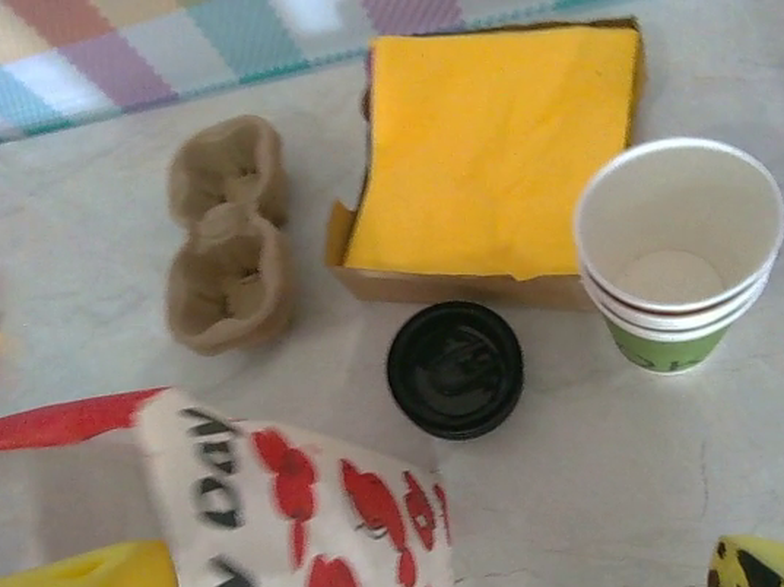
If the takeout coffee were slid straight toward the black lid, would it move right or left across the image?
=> left
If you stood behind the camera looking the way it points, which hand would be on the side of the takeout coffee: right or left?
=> right
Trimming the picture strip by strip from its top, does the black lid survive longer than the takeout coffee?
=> yes
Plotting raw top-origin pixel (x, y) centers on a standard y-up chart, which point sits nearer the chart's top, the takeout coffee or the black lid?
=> the black lid
